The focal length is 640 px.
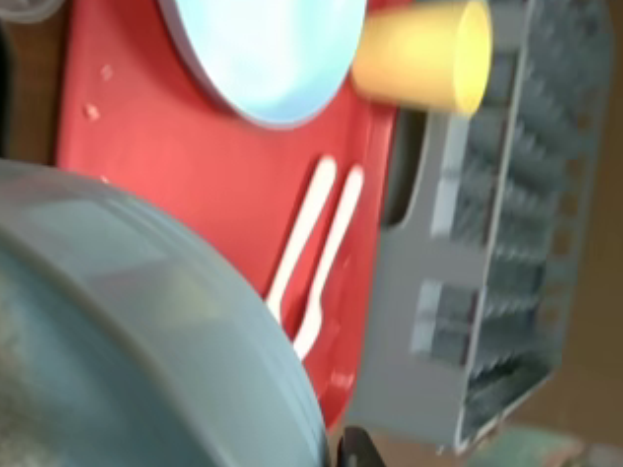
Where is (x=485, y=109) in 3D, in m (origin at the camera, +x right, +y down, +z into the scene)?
(0.136, -0.096, 0.494)

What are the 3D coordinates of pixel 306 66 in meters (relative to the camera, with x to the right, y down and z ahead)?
(-0.003, -0.102, 0.388)

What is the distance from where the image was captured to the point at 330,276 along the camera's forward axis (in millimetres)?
474

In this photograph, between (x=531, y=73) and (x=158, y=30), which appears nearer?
(x=158, y=30)

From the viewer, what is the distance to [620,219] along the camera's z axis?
95.5 centimetres

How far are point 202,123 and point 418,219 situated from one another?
0.767ft

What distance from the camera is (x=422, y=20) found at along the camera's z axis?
408 millimetres

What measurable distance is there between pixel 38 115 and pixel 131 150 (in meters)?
0.048

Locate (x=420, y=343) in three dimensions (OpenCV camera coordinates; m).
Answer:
(0.086, 0.087, 0.504)

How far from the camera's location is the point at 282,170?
15.62 inches

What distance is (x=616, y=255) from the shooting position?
0.959 m

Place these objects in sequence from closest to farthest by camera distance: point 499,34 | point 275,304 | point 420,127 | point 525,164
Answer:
point 275,304 → point 499,34 → point 420,127 → point 525,164

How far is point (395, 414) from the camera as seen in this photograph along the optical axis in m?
0.510

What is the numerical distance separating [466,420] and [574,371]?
0.530 m

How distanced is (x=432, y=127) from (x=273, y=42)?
0.187 m

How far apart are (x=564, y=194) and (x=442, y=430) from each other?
463 mm

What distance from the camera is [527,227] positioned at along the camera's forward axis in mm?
745

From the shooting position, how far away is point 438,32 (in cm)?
40.0

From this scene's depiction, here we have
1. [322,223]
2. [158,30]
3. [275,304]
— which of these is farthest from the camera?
[322,223]

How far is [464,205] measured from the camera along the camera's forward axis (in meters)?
0.498

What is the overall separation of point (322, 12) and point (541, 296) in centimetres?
59.8

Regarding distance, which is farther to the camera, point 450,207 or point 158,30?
point 450,207

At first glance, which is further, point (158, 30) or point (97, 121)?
point (158, 30)
